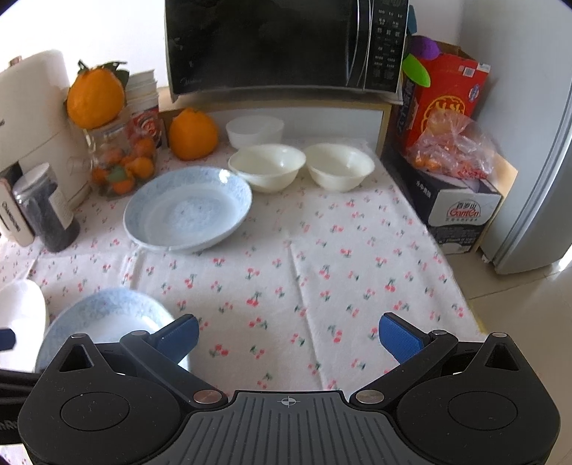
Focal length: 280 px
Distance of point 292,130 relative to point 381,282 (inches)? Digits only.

15.6

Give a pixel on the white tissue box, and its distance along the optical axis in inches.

No white tissue box in this image

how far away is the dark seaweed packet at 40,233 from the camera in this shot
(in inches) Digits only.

Not in the image

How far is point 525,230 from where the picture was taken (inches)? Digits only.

21.0

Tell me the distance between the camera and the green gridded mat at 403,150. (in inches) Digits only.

Not in this picture

